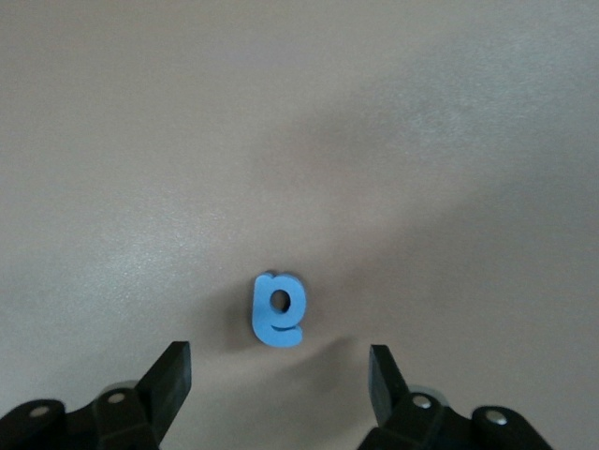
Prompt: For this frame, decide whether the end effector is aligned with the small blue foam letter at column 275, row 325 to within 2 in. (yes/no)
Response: yes

